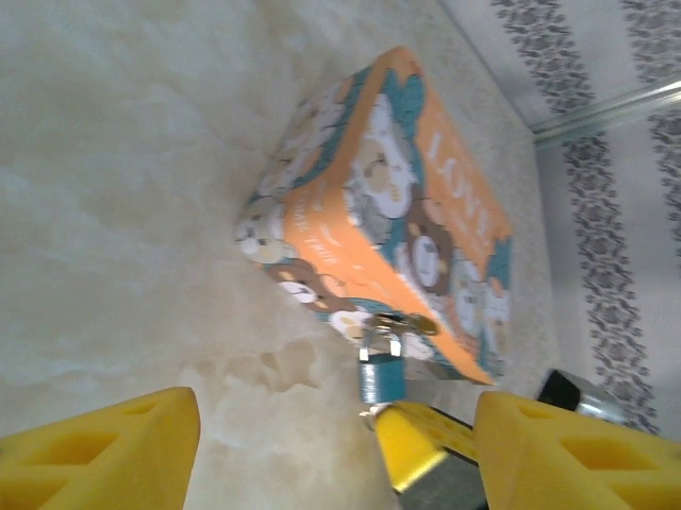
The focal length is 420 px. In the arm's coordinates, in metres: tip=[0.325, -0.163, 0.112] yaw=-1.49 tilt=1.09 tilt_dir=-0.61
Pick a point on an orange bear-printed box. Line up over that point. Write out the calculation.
Orange bear-printed box: at (372, 213)
Spot straight below the gripper: (124, 398)
Gap right in the picture ≈ 0.056 m
Gap up in the picture ≈ 0.074 m
Picture right, in the arm's axes = (cos(yaw), sin(yaw)) = (cos(-1.49), sin(-1.49)) = (0.081, -0.997)
Picture up, in the arm's axes = (-sin(yaw), cos(yaw)) = (0.997, 0.081)
Move = gap right × picture right + gap up × picture up = 0.056 × (0.081, -0.997) + 0.074 × (0.997, 0.081) = (0.078, -0.050) m
Goal = tip + move = (0.325, -0.163) + (0.078, -0.050) = (0.403, -0.213) m
Length of the move = √(0.078² + (-0.050)²) = 0.093 m
Lined up already (within 0.02 m)? 0.093 ≥ 0.02, so no
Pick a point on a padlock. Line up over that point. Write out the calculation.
Padlock: at (381, 371)
Spot straight below the gripper: (124, 398)
Gap right in the picture ≈ 0.118 m
Gap up in the picture ≈ 0.012 m
Picture right, in the arm's axes = (cos(yaw), sin(yaw)) = (cos(-1.49), sin(-1.49)) = (0.081, -0.997)
Picture up, in the arm's axes = (-sin(yaw), cos(yaw)) = (0.997, 0.081)
Move = gap right × picture right + gap up × picture up = 0.118 × (0.081, -0.997) + 0.012 × (0.997, 0.081) = (0.022, -0.117) m
Goal = tip + move = (0.325, -0.163) + (0.022, -0.117) = (0.347, -0.280) m
Length of the move = √(0.022² + (-0.117)²) = 0.119 m
Lined up already (within 0.02 m)? 0.119 ≥ 0.02, so no
